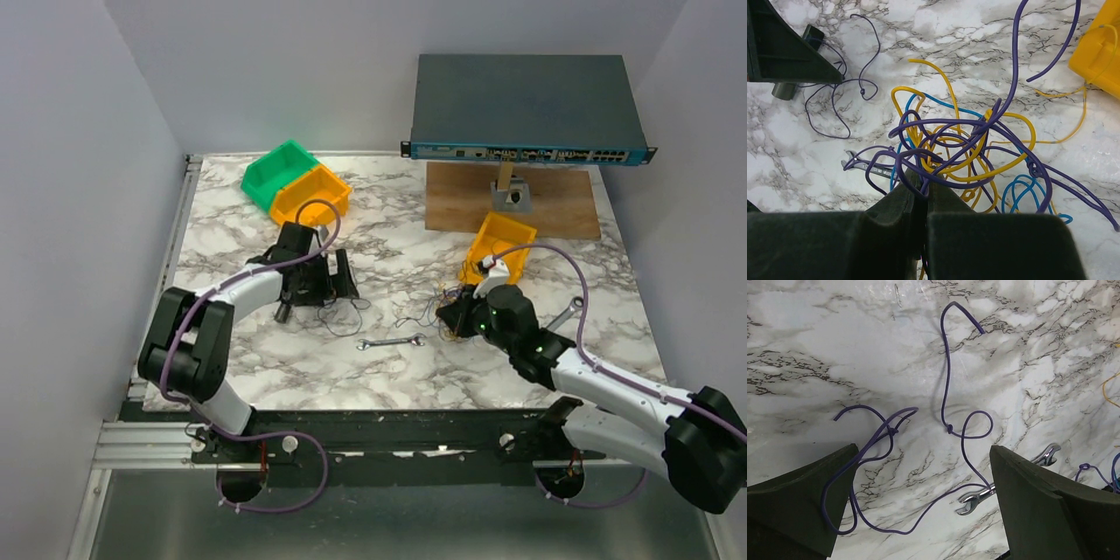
Which is closer to where the photo was taken from, the spot at (908, 352) or the spot at (1003, 369)? The spot at (908, 352).
Distance of the spot at (908, 352) relative to the spot at (1003, 369)? 87 mm.
When you look at this picture and think about how far things are from the camera, which would you say is nearer, the spot at (946, 538) or the spot at (987, 419)? The spot at (987, 419).
